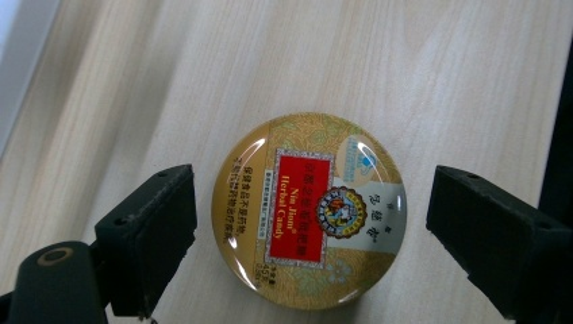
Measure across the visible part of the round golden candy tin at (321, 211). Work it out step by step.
True size ≈ 6.9 cm
Edges: (212, 211), (406, 211)
Size in pixels = 406 - 212 = 194 px
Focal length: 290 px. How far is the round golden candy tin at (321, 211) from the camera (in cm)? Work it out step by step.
Depth = focal length × true size / size in pixels = 290 × 6.9 / 194 = 10.3 cm
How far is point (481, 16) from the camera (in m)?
0.136
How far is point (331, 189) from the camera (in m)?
0.106
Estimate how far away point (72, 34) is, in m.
0.135
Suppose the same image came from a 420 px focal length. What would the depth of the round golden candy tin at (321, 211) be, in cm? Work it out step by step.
Depth = focal length × true size / size in pixels = 420 × 6.9 / 194 = 14.9 cm
